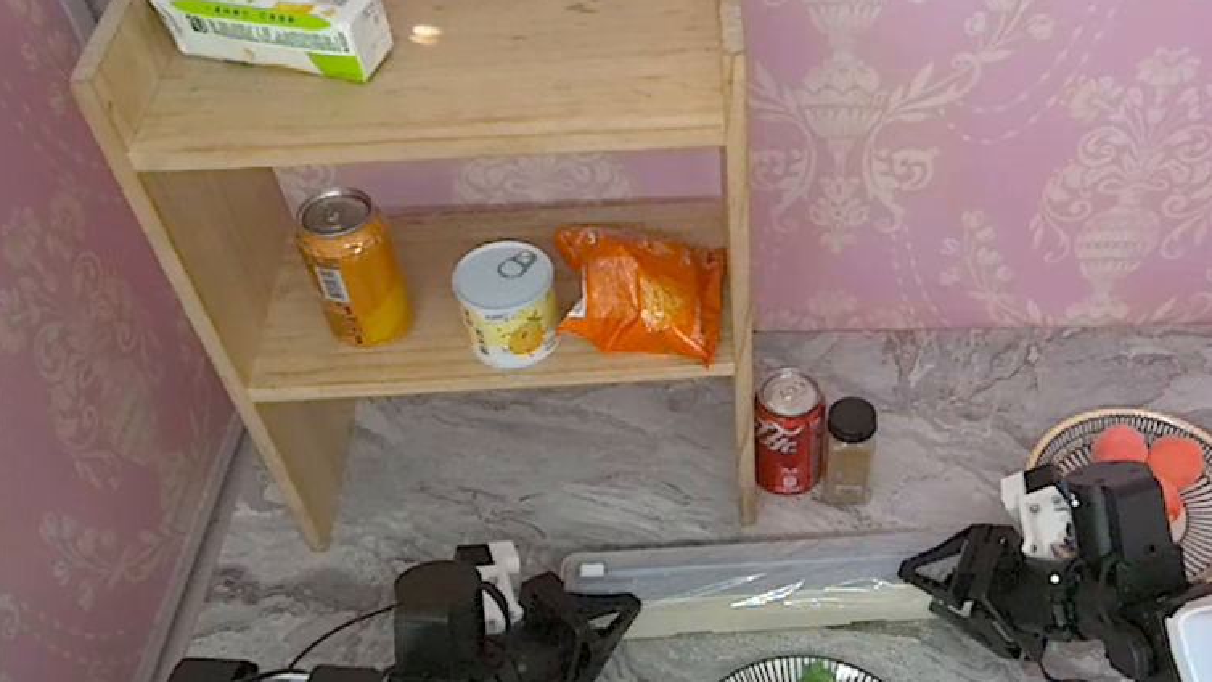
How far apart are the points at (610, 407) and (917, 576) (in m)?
0.391
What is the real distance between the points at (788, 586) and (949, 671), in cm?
15.3
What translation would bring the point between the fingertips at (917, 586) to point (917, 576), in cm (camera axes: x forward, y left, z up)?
-3.8, 0.5, 1.2
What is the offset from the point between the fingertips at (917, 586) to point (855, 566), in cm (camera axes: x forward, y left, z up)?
2.4, 4.8, 1.3
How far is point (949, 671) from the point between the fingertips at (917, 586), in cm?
8.0
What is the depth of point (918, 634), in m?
1.013
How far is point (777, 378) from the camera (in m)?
1.043
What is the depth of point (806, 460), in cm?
105.9
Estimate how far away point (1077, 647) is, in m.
1.005
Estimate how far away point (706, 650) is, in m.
1.004
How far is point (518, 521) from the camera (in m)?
1.090
